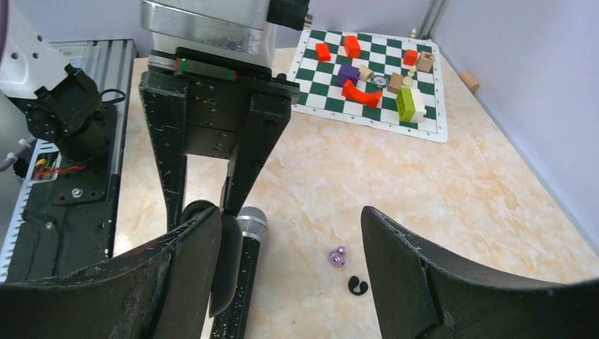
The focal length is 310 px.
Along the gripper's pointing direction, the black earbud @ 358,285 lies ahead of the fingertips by 68 millimetres.
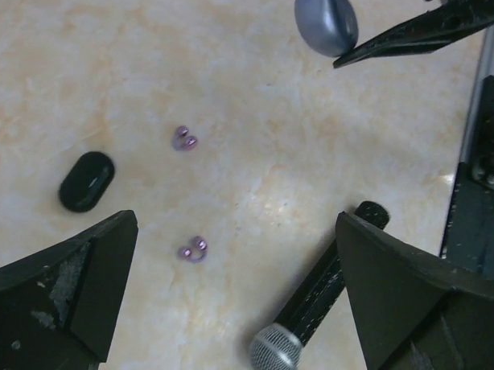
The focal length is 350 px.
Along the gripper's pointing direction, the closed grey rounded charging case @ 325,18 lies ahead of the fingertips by 136 millimetres.
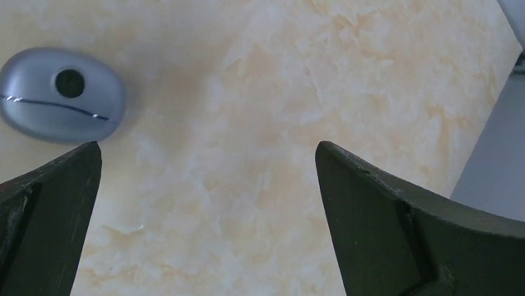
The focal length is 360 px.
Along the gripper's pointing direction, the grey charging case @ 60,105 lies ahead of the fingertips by 31 millimetres.
